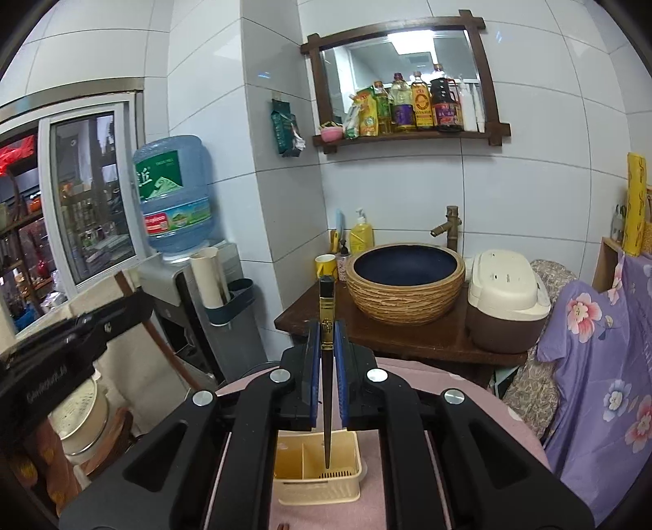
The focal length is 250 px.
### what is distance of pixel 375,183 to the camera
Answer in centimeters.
Roughly 95.0 centimeters.

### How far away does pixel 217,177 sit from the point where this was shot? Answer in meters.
It's about 0.780 meters away.

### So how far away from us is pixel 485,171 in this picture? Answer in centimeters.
Maybe 73.3 centimeters.

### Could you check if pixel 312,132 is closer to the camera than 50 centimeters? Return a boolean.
False

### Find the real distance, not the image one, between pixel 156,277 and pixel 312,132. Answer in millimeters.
~820 millimeters

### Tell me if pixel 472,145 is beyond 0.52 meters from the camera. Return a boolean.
True

